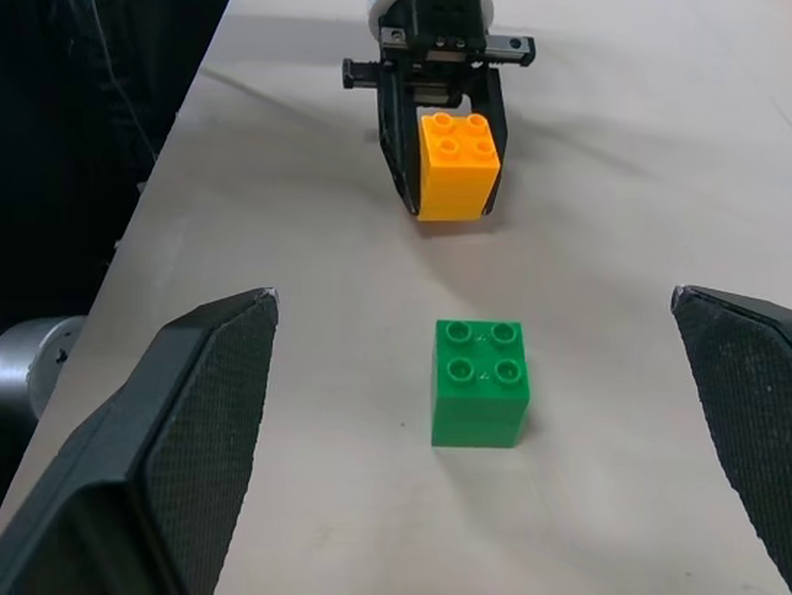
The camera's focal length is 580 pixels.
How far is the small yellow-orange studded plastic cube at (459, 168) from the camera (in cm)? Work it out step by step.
Real span ≈ 4.5 cm
Endpoints: (458, 220), (460, 118)
Span in pixels = sqrt((460 - 458)^2 + (220 - 118)^2) = 102 px
Depth = focal length * real span / span in pixels = 580 * 4.5 / 102 = 25.6 cm
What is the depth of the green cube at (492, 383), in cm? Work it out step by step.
Real span ≈ 3.0 cm
Endpoints: (434, 383), (528, 383)
Span in pixels = 528 - 434 = 94 px
Depth = focal length * real span / span in pixels = 580 * 3.0 / 94 = 18.5 cm
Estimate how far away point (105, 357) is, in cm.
24.4
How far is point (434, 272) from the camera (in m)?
0.263
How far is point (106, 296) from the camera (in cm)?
25.8
